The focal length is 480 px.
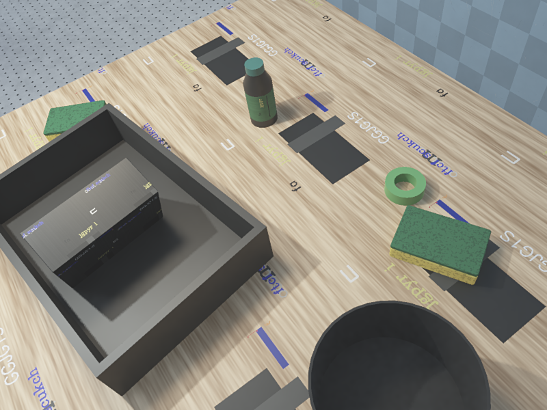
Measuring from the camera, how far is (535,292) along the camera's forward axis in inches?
23.44

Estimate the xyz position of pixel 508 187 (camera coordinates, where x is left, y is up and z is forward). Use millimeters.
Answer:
(-338, 25, 692)

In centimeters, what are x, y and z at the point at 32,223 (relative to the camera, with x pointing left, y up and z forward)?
(38.0, -2.9, 75.9)

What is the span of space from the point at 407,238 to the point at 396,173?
12.0 centimetres

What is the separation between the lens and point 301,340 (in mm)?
595

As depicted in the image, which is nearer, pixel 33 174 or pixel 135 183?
pixel 135 183

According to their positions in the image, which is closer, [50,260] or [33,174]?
[50,260]

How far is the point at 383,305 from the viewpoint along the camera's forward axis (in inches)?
20.30

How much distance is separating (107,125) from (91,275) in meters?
0.27

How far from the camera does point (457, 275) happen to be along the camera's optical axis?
60.7 cm

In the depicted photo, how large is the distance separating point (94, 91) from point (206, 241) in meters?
0.45

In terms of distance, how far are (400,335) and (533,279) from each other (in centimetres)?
19.1

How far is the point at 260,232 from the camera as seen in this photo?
0.61m

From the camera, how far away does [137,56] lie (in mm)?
998

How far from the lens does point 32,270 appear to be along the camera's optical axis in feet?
2.16

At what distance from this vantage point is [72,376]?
0.60 m

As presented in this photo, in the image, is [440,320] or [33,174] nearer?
[440,320]
